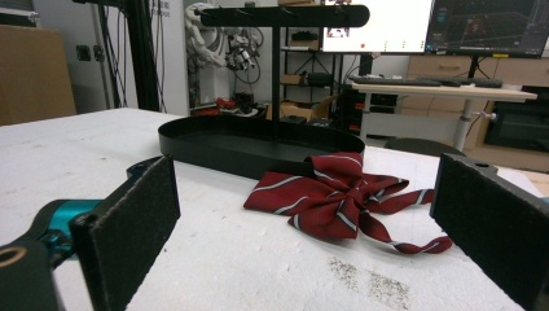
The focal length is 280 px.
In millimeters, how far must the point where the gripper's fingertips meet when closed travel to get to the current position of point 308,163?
180

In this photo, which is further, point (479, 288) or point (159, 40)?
point (159, 40)

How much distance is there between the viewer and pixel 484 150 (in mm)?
2257

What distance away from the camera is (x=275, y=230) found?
229 mm

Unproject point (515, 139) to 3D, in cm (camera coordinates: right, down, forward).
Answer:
(185.6, -13.1, 213.3)

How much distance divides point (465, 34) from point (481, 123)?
975 mm

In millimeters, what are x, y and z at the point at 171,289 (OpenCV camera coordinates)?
(-61, 80, 168)

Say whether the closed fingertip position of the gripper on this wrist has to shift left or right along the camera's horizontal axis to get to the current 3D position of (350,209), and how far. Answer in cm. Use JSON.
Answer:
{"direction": "right", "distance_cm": 5.3}

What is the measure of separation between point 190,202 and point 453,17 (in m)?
1.83

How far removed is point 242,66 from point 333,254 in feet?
10.11

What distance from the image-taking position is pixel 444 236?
0.21 meters

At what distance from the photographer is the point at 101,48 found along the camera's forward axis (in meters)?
1.96

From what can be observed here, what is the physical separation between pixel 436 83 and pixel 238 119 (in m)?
1.35

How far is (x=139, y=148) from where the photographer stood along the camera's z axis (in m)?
0.41

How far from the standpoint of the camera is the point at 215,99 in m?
3.23

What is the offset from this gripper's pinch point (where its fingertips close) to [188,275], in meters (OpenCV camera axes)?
(-0.064, 0.068, 0.067)

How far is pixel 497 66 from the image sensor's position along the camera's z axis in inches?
76.01

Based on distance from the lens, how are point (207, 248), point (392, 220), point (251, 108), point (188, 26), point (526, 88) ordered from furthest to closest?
1. point (251, 108)
2. point (188, 26)
3. point (526, 88)
4. point (392, 220)
5. point (207, 248)

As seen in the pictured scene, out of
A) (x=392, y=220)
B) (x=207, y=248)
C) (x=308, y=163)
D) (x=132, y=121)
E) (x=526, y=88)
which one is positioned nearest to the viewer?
(x=207, y=248)

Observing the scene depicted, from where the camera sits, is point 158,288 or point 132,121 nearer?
point 158,288

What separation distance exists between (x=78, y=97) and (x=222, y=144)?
7.781 ft

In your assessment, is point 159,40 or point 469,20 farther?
point 159,40

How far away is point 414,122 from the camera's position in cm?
180.3

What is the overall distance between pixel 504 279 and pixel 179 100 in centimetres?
265.2

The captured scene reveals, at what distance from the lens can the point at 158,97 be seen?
1489 mm

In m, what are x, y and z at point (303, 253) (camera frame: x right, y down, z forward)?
(0.022, 0.070, 0.203)

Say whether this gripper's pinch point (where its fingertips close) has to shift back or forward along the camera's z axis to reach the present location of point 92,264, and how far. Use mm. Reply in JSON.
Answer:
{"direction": "back", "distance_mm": 56}
